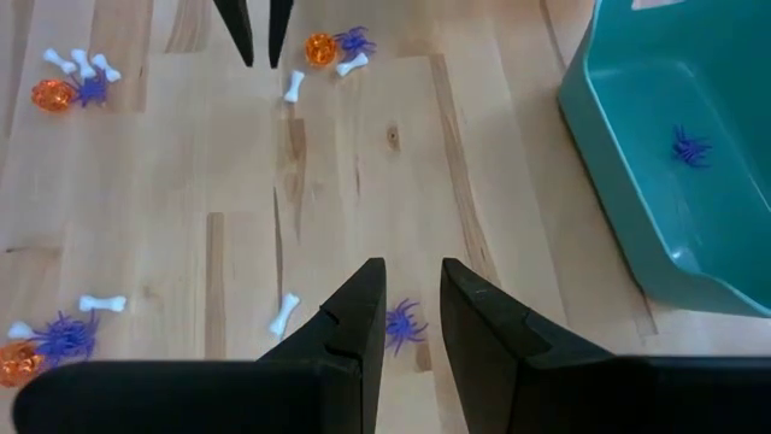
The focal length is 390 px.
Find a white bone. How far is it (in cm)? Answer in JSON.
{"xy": [290, 300], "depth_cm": 23.5}
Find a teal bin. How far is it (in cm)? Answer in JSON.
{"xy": [665, 91], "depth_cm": 29.2}
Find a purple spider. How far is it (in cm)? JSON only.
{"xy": [400, 326], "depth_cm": 23.6}
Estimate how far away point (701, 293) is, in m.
0.20
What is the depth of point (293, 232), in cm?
25.0
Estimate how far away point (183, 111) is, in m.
0.27
